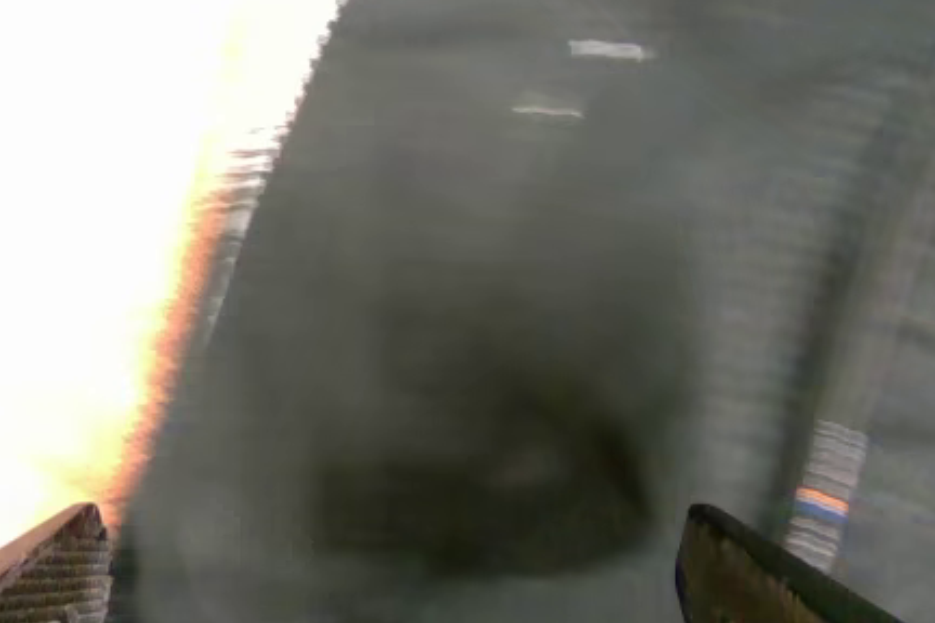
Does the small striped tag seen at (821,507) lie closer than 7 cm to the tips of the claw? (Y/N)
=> N
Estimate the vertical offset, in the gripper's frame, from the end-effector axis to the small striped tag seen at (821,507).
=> 3.3 cm down
